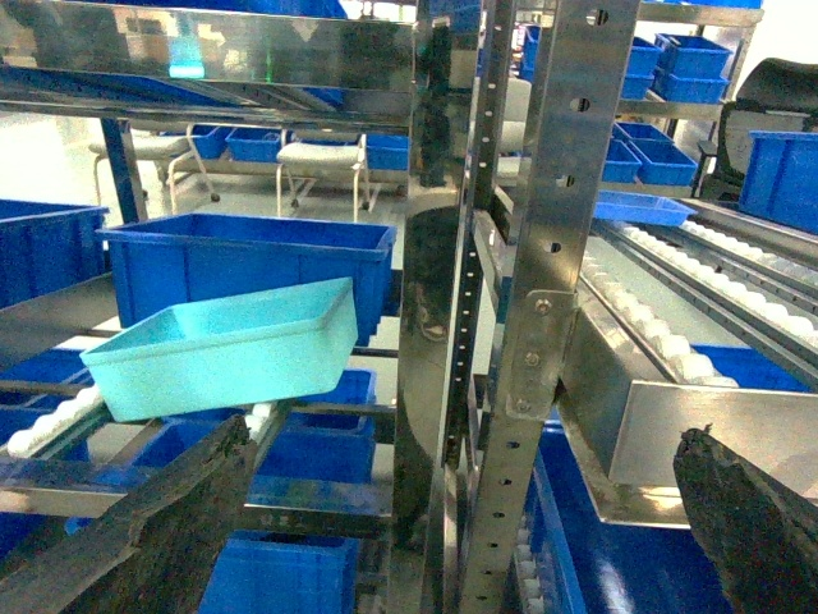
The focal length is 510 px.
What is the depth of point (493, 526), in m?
0.56
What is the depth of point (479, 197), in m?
1.02
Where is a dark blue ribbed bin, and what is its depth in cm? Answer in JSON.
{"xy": [194, 256], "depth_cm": 85.2}
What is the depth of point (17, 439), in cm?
55.8
